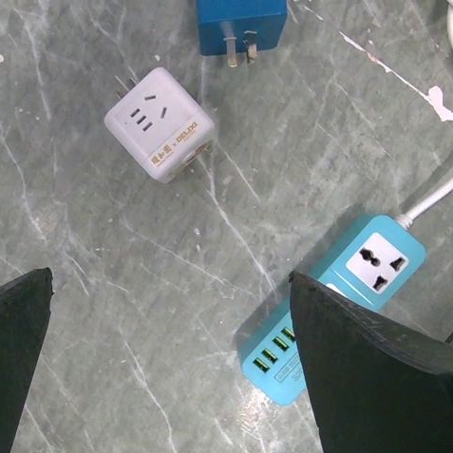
which object is closer to the fingertips, the blue cube plug at pixel <240, 24> or the white cube adapter at pixel <160, 124>? just the name please.
the white cube adapter

Please indicate whether the teal power strip at pixel <359, 283> is to the right or left of the gripper jaws in the image.
right

